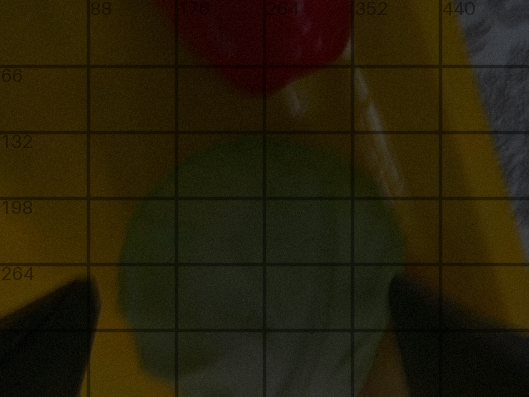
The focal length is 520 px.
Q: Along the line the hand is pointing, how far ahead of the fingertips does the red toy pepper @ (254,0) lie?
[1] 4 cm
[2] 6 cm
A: [2] 6 cm
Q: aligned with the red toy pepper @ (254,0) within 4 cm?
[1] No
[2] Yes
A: [1] No
